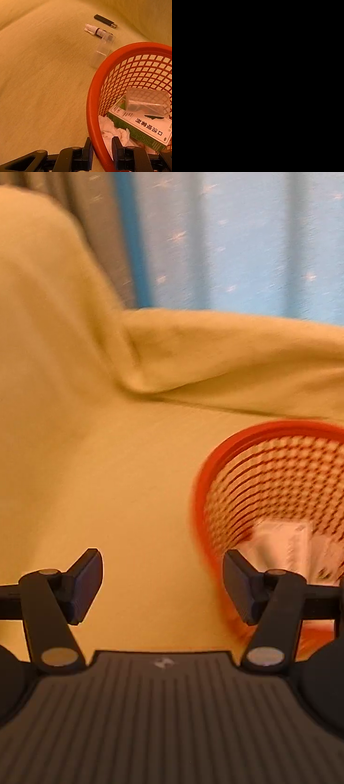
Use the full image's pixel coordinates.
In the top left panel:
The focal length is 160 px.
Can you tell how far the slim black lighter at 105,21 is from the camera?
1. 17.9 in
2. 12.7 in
1.
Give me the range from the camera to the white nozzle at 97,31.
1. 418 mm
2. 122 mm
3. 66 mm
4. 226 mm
1.
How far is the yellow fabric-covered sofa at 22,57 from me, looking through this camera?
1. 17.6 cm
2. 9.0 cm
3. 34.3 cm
3.
